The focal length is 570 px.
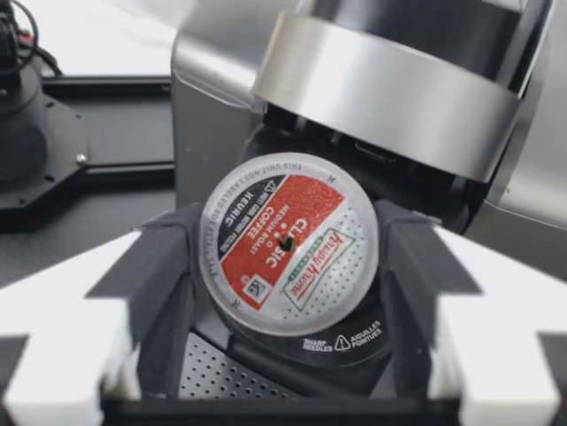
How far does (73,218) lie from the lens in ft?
1.85

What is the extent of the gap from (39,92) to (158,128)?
0.489ft

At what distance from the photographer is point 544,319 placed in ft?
0.22

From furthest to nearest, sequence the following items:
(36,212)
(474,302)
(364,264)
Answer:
(36,212), (364,264), (474,302)

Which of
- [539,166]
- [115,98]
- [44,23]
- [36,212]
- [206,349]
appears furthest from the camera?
[44,23]

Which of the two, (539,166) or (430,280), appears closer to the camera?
(430,280)

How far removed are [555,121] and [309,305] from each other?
0.22 m

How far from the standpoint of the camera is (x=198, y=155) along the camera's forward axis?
0.31m

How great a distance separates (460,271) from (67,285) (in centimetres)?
5.4

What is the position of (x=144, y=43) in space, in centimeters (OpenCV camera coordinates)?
(-19.5, -25.6, 80.9)

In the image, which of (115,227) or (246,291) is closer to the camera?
(246,291)

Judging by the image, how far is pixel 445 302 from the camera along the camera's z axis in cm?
7.0

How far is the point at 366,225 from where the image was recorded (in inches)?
4.57

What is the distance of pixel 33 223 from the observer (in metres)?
0.55

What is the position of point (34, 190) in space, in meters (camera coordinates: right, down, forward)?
(-0.237, -0.030, 0.542)

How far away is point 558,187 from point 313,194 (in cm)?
19.9

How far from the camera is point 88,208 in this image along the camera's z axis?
1.895ft

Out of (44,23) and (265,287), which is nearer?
(265,287)

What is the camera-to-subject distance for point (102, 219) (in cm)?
57.0

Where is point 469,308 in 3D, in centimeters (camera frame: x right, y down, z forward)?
(2.3, 1.1, 6.9)

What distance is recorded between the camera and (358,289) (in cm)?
11.7

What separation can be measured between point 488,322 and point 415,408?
14 mm

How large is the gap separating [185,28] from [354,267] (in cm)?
21.0
